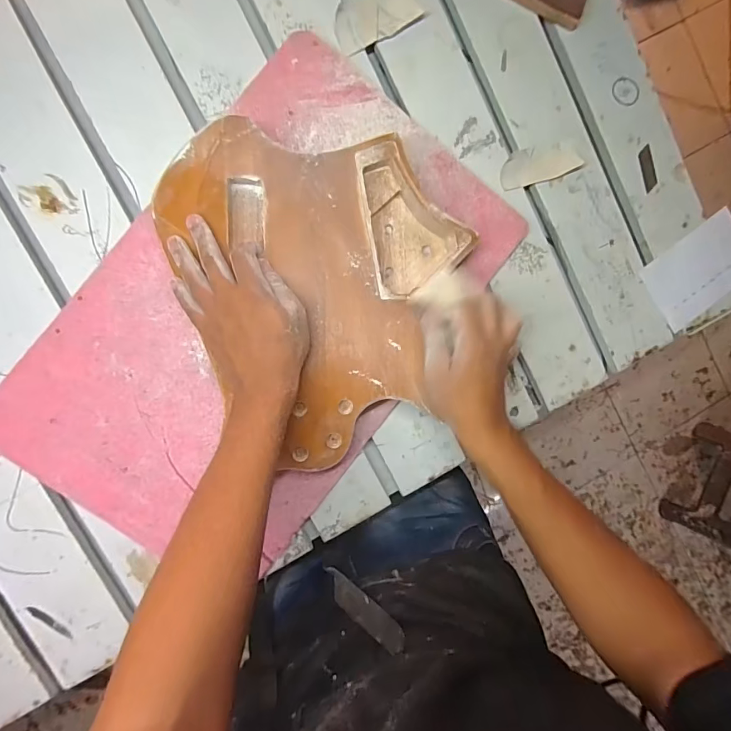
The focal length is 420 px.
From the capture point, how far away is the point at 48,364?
434 mm

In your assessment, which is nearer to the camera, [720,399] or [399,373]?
[399,373]

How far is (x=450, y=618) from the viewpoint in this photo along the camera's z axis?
16.37 inches

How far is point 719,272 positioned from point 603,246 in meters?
0.163

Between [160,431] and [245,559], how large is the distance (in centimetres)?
22.3

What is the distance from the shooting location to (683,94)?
1.314m

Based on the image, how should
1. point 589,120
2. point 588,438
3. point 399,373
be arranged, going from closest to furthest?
point 399,373 < point 589,120 < point 588,438

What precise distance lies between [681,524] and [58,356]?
1.743 metres

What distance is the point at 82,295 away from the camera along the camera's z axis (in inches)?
17.25

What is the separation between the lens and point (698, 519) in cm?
131.7

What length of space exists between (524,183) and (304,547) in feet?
1.637

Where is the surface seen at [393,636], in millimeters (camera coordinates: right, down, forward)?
(26, 243, 390)

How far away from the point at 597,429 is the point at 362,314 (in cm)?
125.8

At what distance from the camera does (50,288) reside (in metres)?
0.441

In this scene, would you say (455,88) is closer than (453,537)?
Yes

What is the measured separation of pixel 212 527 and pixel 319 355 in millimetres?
189

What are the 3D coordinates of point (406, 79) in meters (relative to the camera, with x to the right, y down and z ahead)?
(0.047, -0.325, 0.462)

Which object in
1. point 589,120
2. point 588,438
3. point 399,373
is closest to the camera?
point 399,373

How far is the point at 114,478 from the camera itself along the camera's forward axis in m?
0.452

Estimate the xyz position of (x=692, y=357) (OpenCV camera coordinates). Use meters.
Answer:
(1.092, -0.031, 1.379)

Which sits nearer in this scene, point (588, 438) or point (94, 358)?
point (94, 358)

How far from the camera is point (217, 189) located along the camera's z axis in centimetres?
39.9

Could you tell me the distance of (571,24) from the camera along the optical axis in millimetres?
465
